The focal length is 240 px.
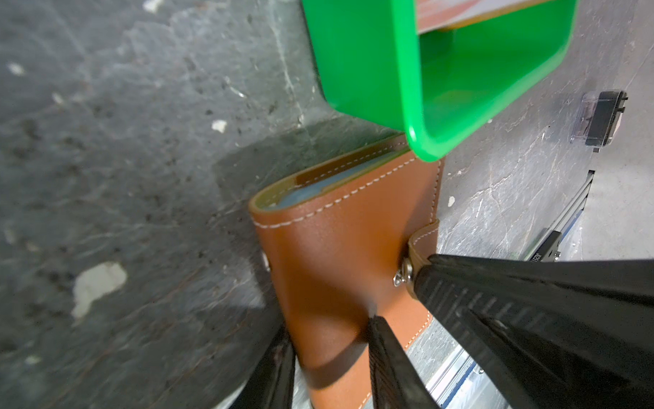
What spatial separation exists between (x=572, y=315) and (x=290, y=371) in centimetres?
8.3

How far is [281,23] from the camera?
0.214ft

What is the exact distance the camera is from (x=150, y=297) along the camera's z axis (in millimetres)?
66

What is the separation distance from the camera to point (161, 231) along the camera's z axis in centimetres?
6.3

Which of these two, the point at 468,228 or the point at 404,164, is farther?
the point at 468,228

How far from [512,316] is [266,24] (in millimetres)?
103

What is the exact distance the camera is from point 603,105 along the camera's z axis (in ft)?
0.849

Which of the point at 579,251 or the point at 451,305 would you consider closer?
the point at 451,305

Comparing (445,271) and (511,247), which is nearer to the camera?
(445,271)

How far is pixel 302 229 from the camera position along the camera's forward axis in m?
0.064

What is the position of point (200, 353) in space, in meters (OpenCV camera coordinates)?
(-0.040, 0.044, 0.078)

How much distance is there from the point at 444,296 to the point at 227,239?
74 millimetres

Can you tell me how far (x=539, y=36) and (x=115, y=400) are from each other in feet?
0.567

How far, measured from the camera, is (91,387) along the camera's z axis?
0.064m

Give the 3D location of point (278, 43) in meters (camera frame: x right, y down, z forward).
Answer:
(-0.013, -0.042, 0.066)

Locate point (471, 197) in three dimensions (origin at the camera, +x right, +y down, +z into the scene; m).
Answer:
(0.100, -0.005, 0.164)

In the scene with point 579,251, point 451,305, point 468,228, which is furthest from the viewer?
point 579,251

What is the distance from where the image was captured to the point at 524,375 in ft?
0.256

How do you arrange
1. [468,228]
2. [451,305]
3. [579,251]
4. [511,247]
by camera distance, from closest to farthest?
[451,305] < [468,228] < [511,247] < [579,251]

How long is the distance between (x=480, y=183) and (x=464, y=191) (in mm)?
23

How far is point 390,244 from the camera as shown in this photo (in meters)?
0.090

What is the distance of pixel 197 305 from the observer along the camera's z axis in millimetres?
73

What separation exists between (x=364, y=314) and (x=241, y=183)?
6.4cm
